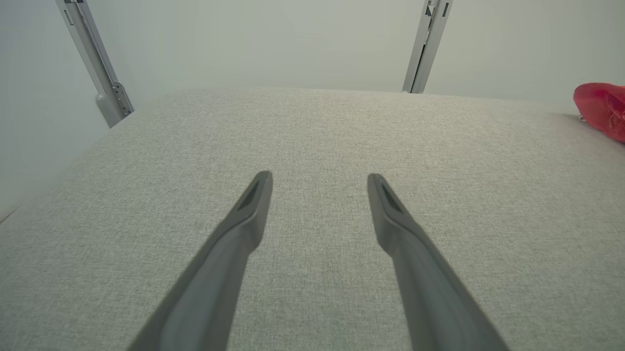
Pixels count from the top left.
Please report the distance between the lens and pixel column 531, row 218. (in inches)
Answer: It's 8.4 inches away.
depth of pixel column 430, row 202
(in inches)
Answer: Close to 8.8 inches.
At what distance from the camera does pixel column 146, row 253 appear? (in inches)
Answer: 7.2 inches.
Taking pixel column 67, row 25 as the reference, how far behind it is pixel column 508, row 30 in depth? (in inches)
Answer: About 4.8 inches.
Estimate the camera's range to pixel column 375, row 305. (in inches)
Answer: It's about 6.4 inches away.
